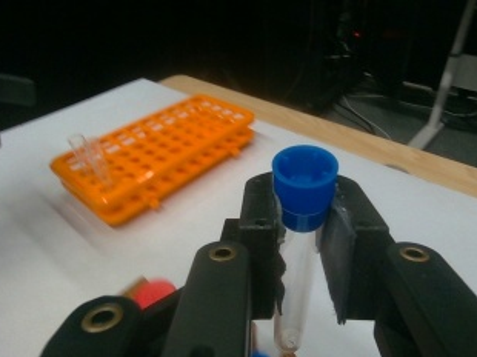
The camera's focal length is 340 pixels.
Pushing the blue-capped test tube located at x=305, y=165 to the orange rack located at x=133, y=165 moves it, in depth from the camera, farther
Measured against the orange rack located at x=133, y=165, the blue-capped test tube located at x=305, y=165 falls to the right in the image.
